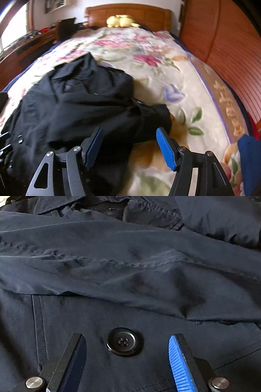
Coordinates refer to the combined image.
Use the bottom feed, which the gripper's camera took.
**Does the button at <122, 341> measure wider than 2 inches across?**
No

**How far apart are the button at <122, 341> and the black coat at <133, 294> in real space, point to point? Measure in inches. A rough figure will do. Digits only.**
2

